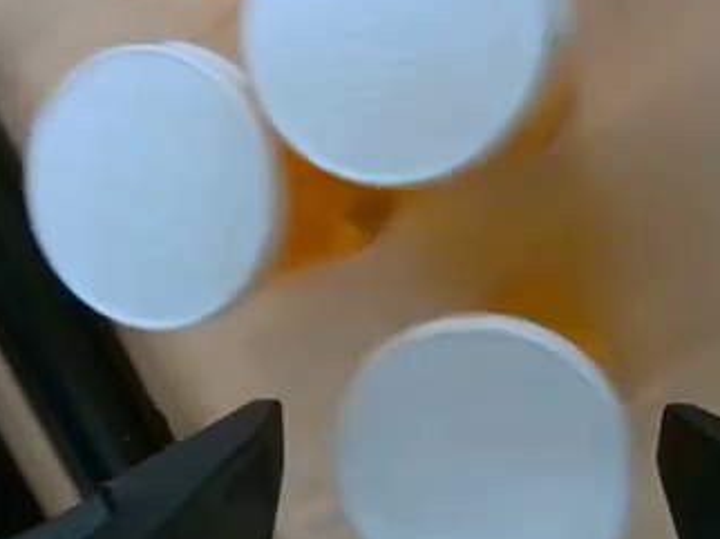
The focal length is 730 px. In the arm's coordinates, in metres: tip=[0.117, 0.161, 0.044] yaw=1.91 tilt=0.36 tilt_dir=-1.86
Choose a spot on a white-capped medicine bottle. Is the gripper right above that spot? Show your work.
White-capped medicine bottle: at (481, 459)
Where the gripper would land: (487, 438)
Offset right in the picture ≈ -0.001 m
Offset up in the picture ≈ -0.002 m
Picture right, in the arm's axes = (cos(yaw), sin(yaw)) = (cos(1.91), sin(1.91)) = (-0.333, 0.943)
Picture up, in the arm's axes = (-sin(yaw), cos(yaw)) = (-0.943, -0.333)
Move = offset right * picture right + offset up * picture up = -0.001 * (-0.333, 0.943) + (-0.002) * (-0.943, -0.333) = (0.002, 0.000) m
Target = tip + move = (0.117, 0.161) + (0.002, 0.000) = (0.119, 0.161) m
Distance to move = sqrt(0.002^2 + 0.000^2) = 0.002 m
Lined up (within 0.02 m)? 0.002 < 0.02, so yes
